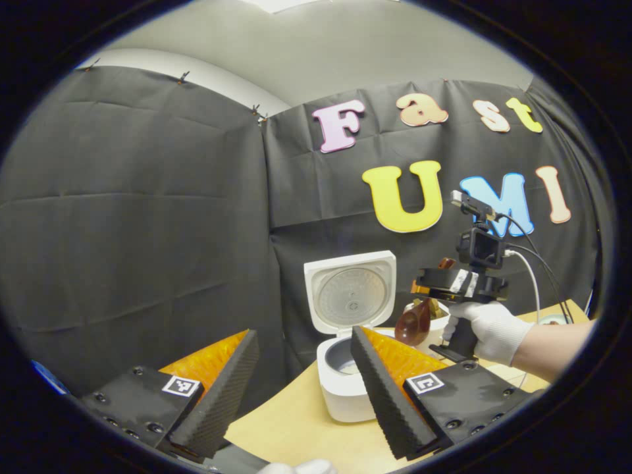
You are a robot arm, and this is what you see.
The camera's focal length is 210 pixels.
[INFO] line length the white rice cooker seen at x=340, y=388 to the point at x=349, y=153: 112.6 cm
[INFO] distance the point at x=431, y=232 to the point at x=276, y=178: 92.1 cm
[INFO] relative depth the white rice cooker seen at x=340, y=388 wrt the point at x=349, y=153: -67.3 cm
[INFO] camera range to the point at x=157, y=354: 48.8 cm
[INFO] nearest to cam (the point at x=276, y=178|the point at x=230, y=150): the point at x=230, y=150
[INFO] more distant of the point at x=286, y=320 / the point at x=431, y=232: the point at x=286, y=320
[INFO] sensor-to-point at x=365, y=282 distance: 60.2 cm
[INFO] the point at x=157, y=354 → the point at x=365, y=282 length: 80.3 cm
